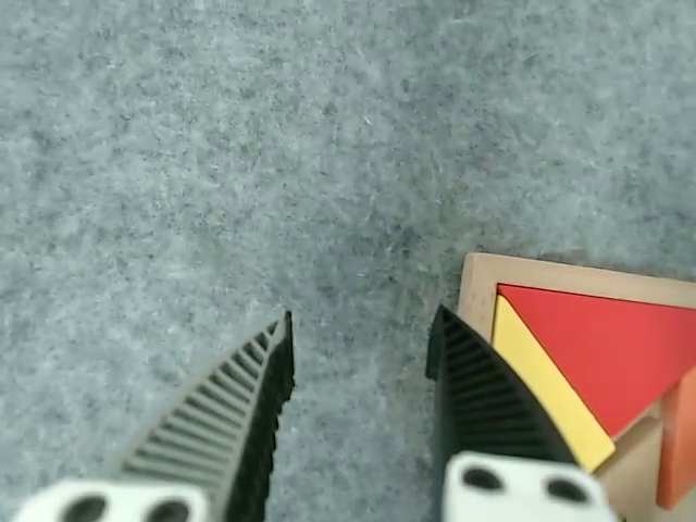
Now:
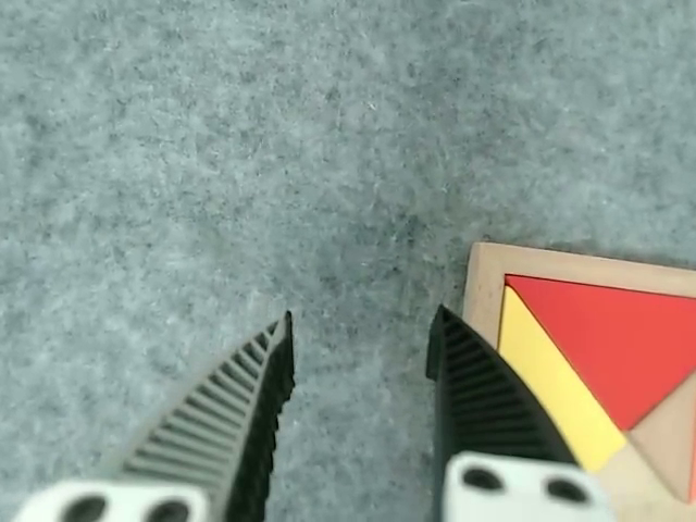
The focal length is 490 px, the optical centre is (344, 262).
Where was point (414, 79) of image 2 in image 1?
[409, 95]
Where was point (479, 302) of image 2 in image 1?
[472, 311]
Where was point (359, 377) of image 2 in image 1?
[355, 384]
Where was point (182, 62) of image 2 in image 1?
[183, 79]
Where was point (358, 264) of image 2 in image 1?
[354, 274]
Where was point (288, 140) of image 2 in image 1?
[287, 154]
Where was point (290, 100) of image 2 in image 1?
[289, 115]
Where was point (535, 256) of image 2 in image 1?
[527, 265]
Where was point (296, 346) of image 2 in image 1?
[295, 352]
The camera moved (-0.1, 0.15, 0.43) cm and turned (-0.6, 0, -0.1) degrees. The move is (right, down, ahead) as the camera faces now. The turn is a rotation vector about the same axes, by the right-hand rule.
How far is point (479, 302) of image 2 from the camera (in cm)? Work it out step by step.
Match in image 1: (472, 311)
Lens distortion: small
Without the rotation = (472, 311) rotated by (0.6, 0, 0.1) degrees = (472, 306)
Shift in x = 472 - 479 = -7 px, too small to triangulate
Estimated depth: about 15.9 cm
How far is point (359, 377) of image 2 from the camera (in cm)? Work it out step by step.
Match in image 1: (355, 384)
Lens distortion: small
Without the rotation = (355, 384) rotated by (0.6, 0, 0.1) degrees = (355, 379)
Shift in x = 355 - 359 = -4 px, too small to triangulate
Estimated depth: about 15.6 cm
